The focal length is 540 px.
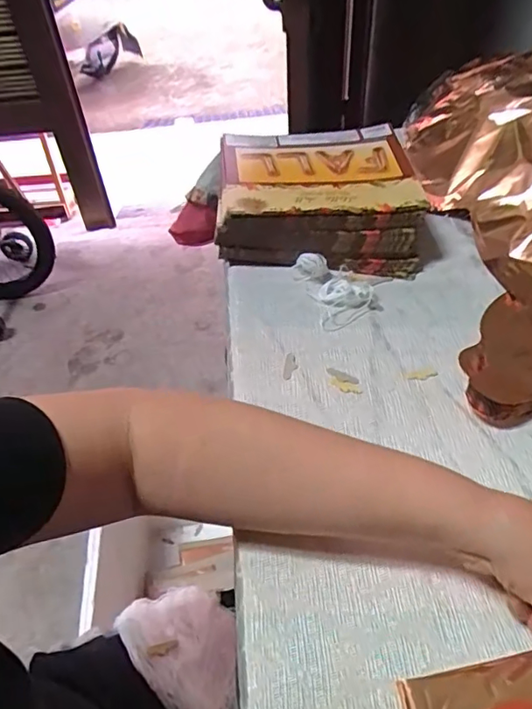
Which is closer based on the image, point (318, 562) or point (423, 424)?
point (318, 562)

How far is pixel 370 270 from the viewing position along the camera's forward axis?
0.550 metres

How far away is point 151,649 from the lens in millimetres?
456

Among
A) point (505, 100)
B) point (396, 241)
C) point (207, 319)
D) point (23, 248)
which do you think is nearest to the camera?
point (396, 241)

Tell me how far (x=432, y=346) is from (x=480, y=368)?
0.160ft

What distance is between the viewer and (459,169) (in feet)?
1.976

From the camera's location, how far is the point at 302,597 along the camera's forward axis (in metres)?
0.334

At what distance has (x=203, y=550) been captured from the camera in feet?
3.539

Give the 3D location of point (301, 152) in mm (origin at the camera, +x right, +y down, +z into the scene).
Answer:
(39, -220, 583)

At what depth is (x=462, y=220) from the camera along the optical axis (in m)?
0.593

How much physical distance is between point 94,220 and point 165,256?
46.5 cm

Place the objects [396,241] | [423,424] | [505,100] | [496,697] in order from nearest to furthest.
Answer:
[496,697] → [423,424] → [396,241] → [505,100]

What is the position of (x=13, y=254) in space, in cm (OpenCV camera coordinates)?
(-85.9, -34.1, 182.1)

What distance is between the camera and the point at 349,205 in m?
0.518

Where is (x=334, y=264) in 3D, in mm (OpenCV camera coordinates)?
(69, -91, 541)

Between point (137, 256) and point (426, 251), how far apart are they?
4.795 feet

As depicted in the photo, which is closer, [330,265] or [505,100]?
[330,265]

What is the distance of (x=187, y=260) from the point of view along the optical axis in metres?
1.810

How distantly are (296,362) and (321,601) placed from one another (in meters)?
0.198

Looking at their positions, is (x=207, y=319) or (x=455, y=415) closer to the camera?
(x=455, y=415)

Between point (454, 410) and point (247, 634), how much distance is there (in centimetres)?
23.7

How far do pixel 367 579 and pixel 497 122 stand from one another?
522 mm

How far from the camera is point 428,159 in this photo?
2.144ft
